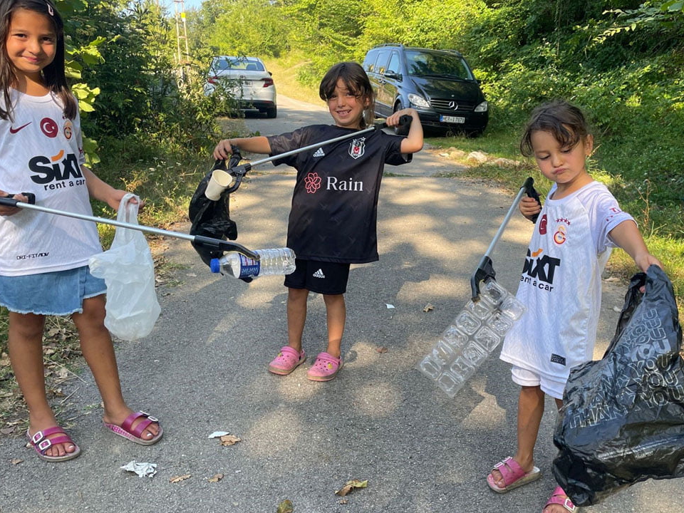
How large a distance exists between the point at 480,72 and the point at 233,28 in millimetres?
40921

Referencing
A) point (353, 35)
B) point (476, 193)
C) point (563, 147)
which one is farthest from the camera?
point (353, 35)

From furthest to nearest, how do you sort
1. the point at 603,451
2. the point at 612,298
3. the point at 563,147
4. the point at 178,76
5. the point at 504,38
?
the point at 504,38
the point at 178,76
the point at 612,298
the point at 563,147
the point at 603,451

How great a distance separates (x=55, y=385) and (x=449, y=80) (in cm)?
1157

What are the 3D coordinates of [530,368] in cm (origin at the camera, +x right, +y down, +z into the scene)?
(78, 46, 255)

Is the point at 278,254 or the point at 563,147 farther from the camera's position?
the point at 278,254

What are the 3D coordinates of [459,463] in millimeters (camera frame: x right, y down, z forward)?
(556, 979, 2926)

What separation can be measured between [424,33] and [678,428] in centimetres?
1952

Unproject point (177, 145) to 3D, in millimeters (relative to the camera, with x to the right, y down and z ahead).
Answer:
(-2453, -1661, 9495)

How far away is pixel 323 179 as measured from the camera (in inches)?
134

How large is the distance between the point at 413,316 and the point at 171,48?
306 inches

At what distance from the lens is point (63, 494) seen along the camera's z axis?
272 centimetres

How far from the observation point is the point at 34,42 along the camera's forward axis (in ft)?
8.47

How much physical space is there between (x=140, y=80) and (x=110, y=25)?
84 centimetres

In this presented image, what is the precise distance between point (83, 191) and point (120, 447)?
1.22m

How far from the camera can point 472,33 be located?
17207 mm

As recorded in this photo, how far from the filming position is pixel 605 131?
11.4m

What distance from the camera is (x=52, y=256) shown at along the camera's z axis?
274cm

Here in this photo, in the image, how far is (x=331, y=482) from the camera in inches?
110

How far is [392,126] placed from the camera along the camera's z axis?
3307 millimetres

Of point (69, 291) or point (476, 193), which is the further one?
point (476, 193)

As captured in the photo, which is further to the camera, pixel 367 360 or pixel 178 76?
pixel 178 76

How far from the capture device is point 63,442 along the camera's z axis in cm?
297
